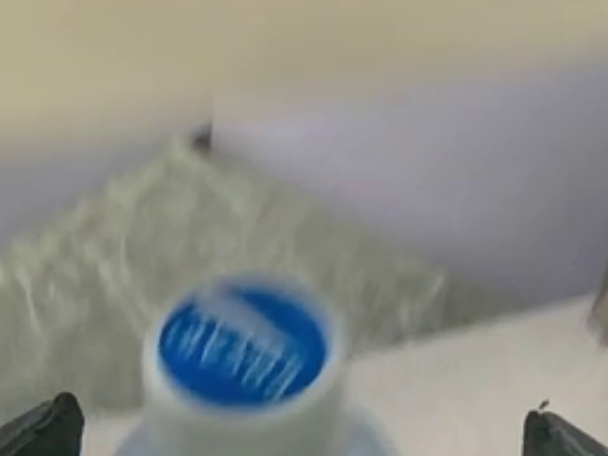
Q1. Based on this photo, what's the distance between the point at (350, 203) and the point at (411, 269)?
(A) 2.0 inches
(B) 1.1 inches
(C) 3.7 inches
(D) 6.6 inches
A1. C

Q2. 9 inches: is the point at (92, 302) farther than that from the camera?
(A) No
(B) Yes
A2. B

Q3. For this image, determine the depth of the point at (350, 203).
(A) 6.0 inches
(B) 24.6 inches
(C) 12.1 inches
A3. B

